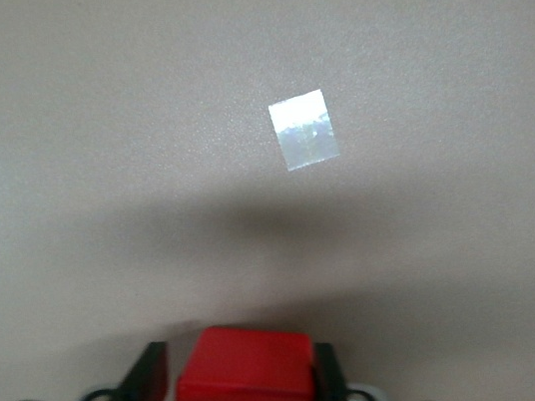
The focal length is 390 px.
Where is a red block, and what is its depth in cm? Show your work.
Pixel: (246, 381)
Edge pixels: (177, 389), (312, 389)
Size in the image = 312 - 177 = 135 px
True size ~ 4.7 cm
Distance = focal length * true size / size in the image = 390 * 4.7 / 135 = 13.6 cm
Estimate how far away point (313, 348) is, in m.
0.151
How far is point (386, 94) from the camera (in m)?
0.164
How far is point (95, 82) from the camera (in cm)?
16.9
